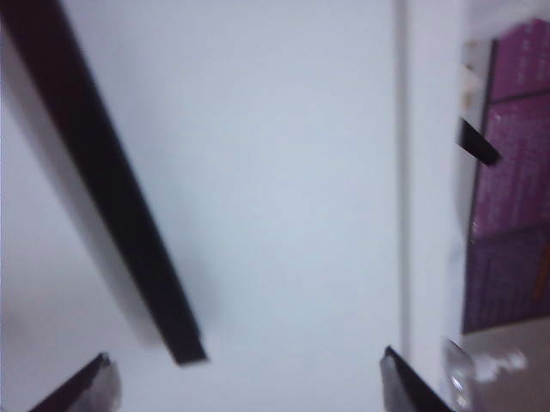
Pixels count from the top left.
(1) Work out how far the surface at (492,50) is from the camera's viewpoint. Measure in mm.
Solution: 819 mm
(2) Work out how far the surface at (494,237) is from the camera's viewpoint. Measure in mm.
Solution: 1129 mm
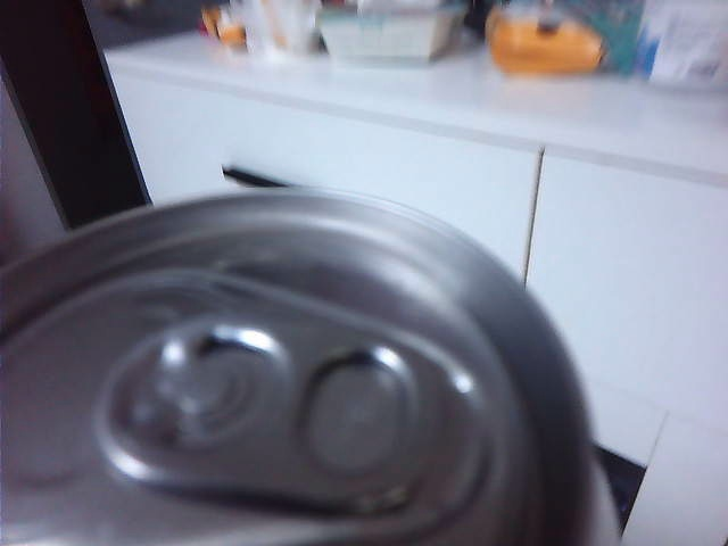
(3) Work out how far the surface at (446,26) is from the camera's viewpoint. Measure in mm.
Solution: 534 mm
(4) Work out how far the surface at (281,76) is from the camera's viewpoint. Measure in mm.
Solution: 532 mm
